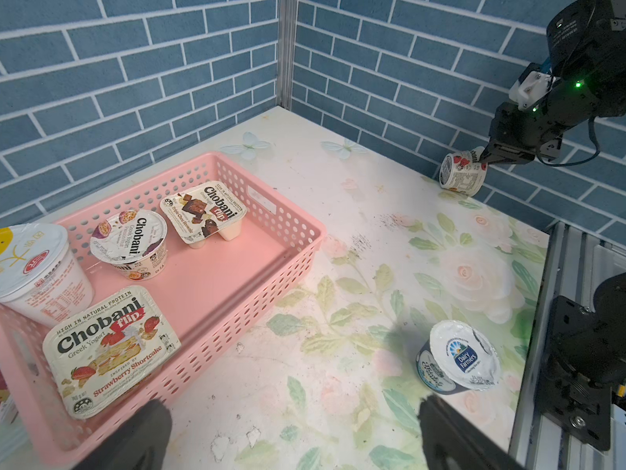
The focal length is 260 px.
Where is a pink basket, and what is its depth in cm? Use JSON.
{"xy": [235, 276], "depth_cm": 39.2}
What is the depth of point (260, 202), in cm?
41.4
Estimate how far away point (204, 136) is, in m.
0.64
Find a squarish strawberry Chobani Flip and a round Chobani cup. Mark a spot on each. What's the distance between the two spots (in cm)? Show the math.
Squarish strawberry Chobani Flip: at (104, 348), depth ≈ 27.8 cm
Round Chobani cup: at (128, 239), depth ≈ 35.0 cm
Offset in the image plane ≈ 11.3 cm
Depth offset = 35.0 - 27.8 = 7.2 cm
Straight-line distance = √(offset in the image plane² + depth offset²) = √(11.3² + 7.2²) = 13.4 cm
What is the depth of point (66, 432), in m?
0.22
